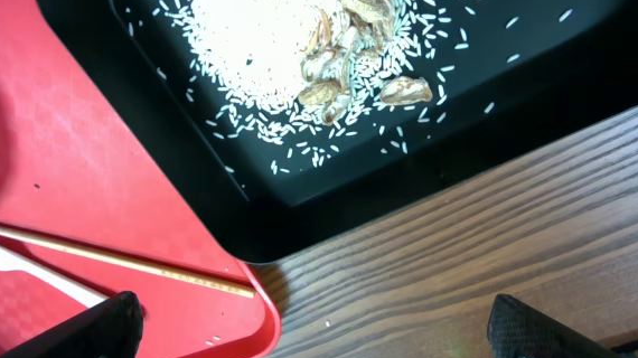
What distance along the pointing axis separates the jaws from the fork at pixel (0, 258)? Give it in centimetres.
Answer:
about 16.1 cm
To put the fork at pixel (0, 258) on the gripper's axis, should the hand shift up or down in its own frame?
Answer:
down
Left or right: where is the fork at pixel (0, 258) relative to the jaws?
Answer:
left
